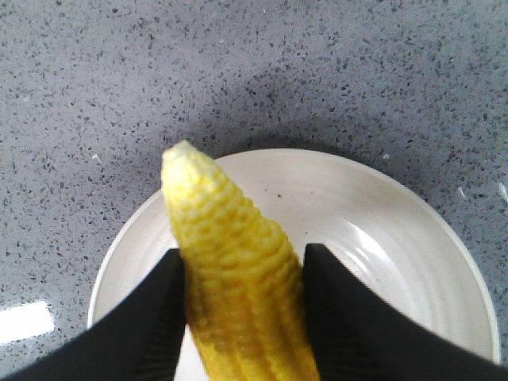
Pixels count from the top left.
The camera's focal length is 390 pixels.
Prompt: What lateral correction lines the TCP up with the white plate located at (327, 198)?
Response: Close to 1.7 in right.

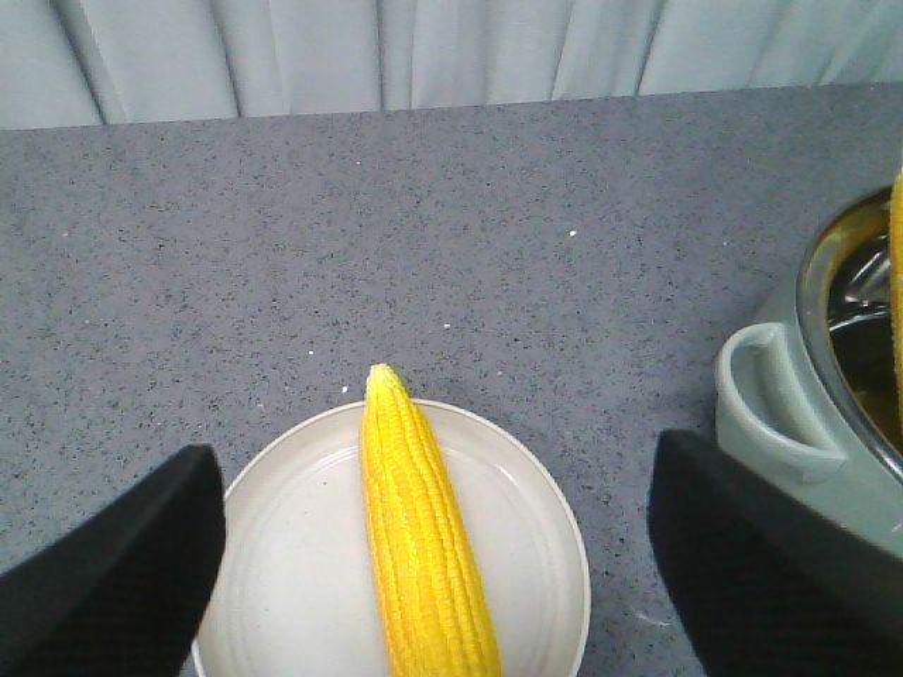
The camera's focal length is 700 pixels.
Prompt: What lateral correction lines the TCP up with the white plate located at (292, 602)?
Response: Close to 2.7 in left.

